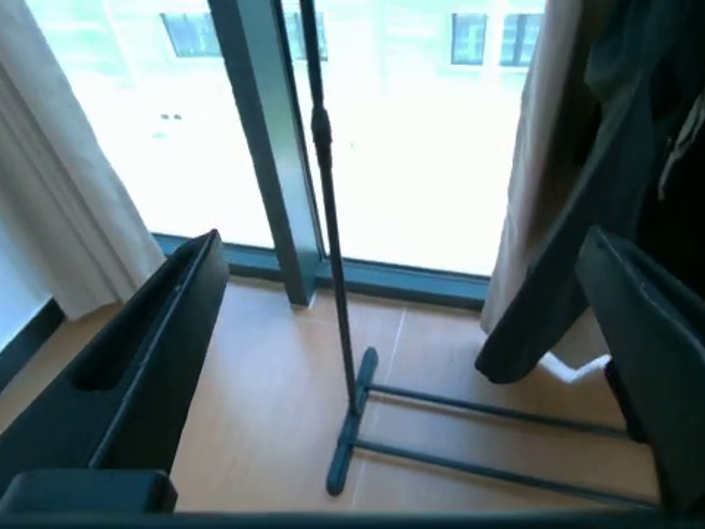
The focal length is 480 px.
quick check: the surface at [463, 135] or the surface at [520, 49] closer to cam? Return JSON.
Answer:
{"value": "surface at [520, 49]"}
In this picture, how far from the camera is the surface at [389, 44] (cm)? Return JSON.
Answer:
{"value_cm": 111.4}
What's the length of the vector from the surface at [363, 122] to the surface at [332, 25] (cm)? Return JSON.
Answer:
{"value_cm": 24.6}
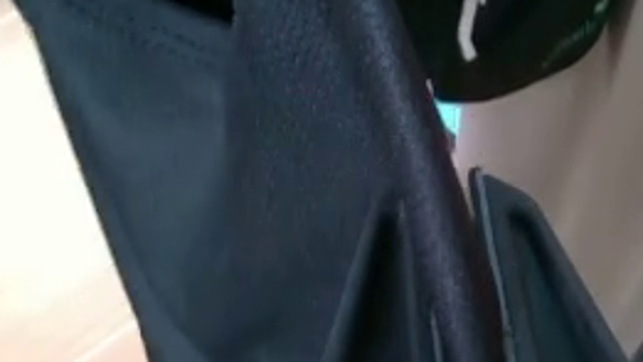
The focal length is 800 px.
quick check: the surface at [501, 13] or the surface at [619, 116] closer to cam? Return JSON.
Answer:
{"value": "surface at [501, 13]"}
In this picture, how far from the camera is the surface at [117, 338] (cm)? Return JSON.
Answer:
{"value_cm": 136.5}
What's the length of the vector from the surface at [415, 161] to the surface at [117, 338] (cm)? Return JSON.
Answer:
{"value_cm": 133.7}
